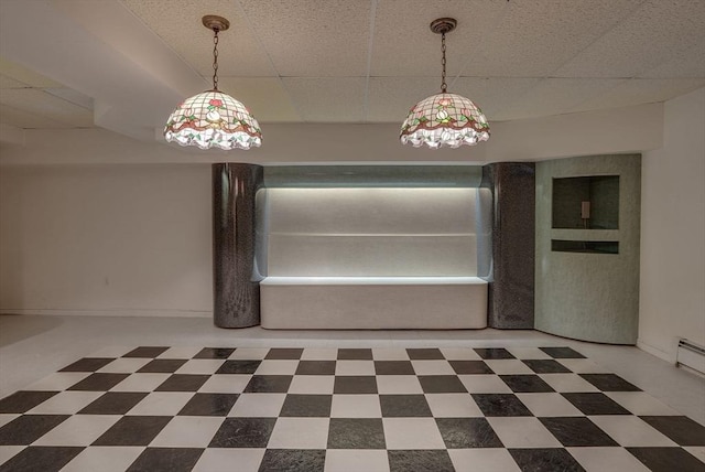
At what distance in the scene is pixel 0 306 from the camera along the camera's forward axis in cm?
618

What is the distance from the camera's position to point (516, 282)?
5.16 m

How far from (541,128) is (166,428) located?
512 cm

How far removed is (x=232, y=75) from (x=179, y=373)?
9.50 ft

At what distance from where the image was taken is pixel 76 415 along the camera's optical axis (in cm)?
290

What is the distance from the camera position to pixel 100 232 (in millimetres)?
6070

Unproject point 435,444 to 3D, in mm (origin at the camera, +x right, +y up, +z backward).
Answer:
(549, -1378, -2508)

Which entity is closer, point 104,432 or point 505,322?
point 104,432

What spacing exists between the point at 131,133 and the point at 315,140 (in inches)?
91.3

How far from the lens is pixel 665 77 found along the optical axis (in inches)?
139

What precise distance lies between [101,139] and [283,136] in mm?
2724

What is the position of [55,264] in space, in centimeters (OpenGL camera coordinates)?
(-479, -45, -612)

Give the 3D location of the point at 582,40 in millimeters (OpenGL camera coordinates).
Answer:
(1717, 1462, -2840)

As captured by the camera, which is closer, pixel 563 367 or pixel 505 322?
pixel 563 367

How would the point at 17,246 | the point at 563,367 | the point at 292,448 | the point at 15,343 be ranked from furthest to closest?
the point at 17,246 > the point at 15,343 > the point at 563,367 > the point at 292,448

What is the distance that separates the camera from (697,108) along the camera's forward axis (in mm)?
3803

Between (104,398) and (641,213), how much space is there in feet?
19.3

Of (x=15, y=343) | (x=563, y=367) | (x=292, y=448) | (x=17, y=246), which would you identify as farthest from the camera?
(x=17, y=246)

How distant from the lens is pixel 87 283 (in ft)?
20.0

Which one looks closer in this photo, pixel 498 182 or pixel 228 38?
pixel 228 38

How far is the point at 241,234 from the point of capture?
17.2 ft

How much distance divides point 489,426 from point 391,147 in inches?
143

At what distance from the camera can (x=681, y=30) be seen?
2664mm
